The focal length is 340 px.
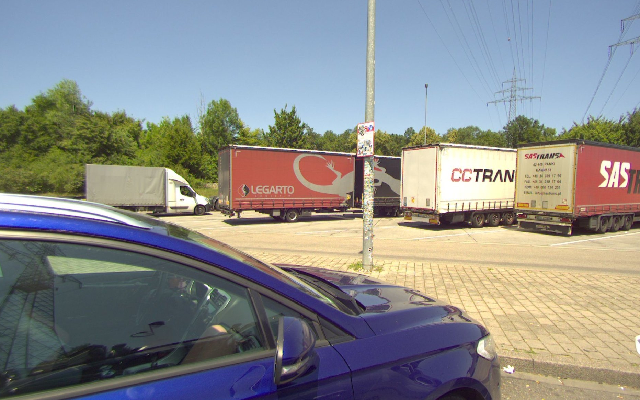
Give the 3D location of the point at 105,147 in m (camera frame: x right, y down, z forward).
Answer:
(-23.00, -5.38, 36.56)

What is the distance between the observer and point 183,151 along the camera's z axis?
3735 cm

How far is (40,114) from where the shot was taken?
43.4 metres

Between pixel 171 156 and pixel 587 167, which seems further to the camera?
pixel 171 156

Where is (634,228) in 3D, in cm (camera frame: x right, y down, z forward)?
(1546, 135, 1642)

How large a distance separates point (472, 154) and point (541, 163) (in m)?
2.99

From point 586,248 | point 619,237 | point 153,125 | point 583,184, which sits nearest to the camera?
point 586,248

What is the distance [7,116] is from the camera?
1519 inches

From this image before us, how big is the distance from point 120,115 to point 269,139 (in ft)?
64.6

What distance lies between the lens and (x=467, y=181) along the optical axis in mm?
16821

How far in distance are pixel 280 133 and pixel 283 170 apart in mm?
25889

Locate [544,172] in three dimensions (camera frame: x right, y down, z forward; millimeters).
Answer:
(10104, -1210, 15146)

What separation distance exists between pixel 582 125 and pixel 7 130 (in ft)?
214

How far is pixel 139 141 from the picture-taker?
43.4 m

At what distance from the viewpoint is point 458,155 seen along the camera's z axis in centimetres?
1641

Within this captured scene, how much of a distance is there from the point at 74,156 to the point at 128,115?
16.0 meters

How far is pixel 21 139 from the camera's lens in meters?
38.4

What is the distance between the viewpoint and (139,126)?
4721 centimetres

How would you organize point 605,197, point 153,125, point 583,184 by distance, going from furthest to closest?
point 153,125 > point 605,197 > point 583,184

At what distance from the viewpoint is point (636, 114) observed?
35757 millimetres

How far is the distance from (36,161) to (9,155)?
15.4 feet

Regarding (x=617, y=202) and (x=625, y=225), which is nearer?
(x=617, y=202)

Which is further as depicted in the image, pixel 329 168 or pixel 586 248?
pixel 329 168
